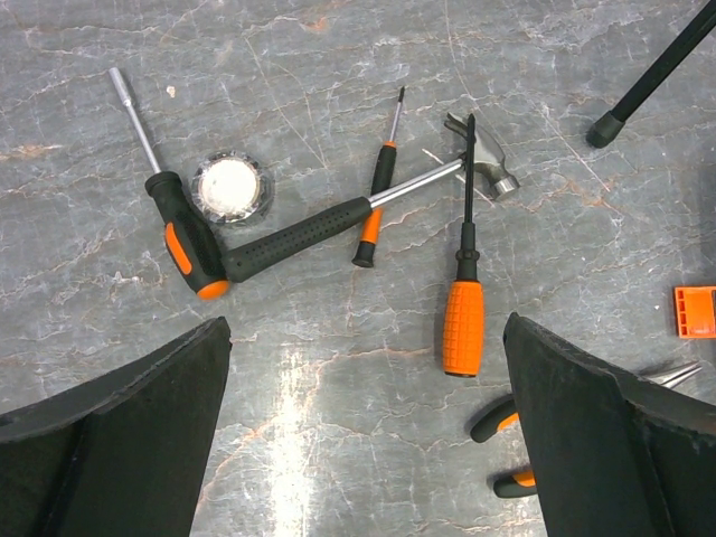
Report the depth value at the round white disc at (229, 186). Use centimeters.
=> 34.5 centimeters
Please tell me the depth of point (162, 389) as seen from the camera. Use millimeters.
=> 101 millimeters
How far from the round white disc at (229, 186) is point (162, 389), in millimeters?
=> 262 millimeters
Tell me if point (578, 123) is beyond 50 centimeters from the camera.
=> no
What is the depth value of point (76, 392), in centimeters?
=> 9.0 centimeters
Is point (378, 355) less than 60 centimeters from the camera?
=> yes
